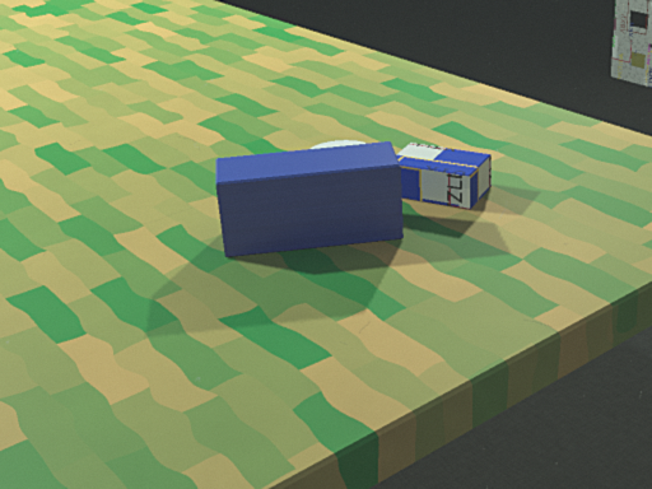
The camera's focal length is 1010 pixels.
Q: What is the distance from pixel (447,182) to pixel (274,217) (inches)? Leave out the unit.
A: 4.6
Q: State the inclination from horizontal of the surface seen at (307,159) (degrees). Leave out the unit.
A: 0
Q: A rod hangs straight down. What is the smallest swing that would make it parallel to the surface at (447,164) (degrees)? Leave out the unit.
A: 89
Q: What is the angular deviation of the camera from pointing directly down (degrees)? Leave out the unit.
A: 62
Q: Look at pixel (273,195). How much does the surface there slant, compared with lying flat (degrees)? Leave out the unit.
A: 90
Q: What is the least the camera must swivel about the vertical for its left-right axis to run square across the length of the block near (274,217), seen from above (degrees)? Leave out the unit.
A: 87
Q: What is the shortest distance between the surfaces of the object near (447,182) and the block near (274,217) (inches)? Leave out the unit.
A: 0.8
